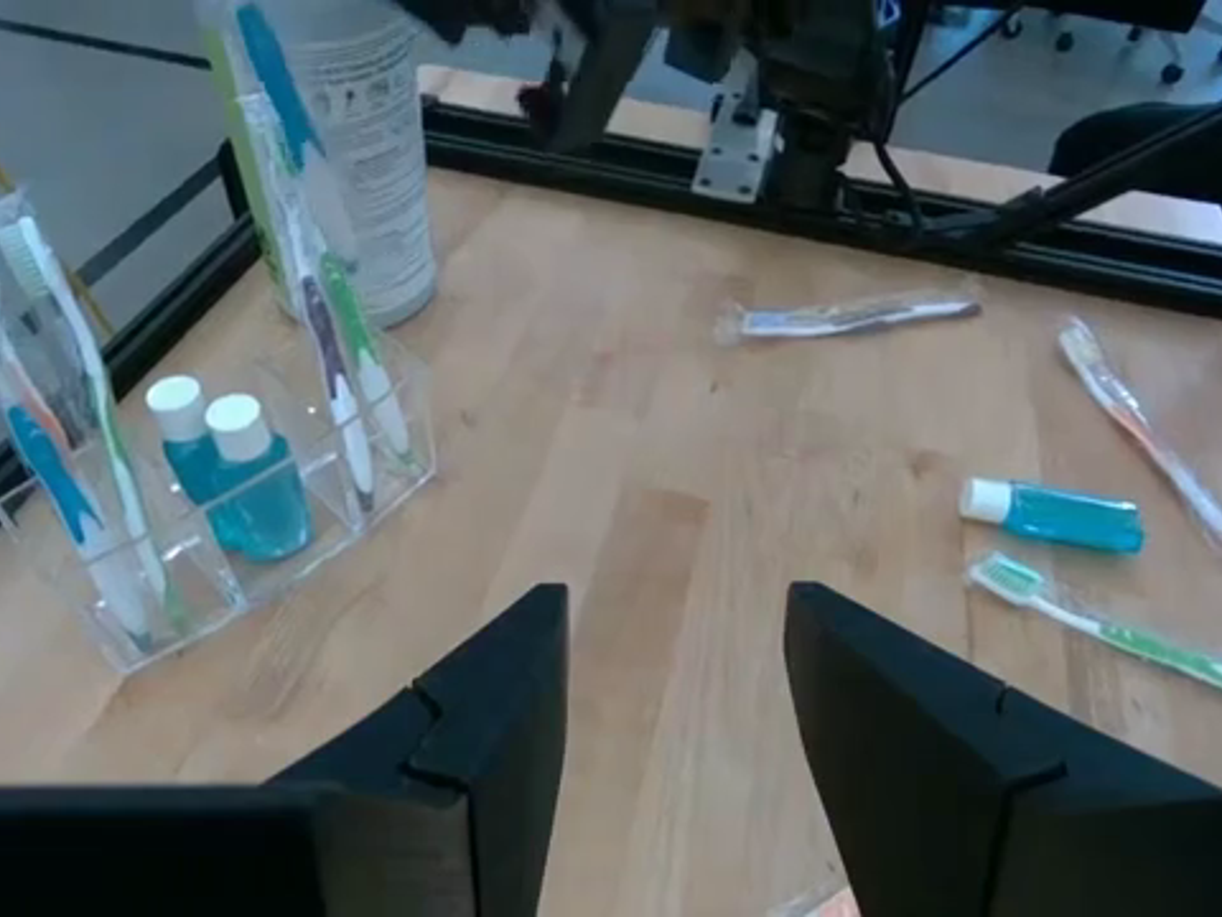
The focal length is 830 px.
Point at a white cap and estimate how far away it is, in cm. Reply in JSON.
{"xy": [243, 436], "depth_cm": 34.7}
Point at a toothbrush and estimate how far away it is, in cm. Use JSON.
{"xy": [1001, 574], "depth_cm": 41.3}
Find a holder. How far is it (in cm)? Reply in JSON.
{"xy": [146, 620], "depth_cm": 35.3}
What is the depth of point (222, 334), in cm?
52.2
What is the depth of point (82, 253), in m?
1.984
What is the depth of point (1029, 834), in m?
0.055
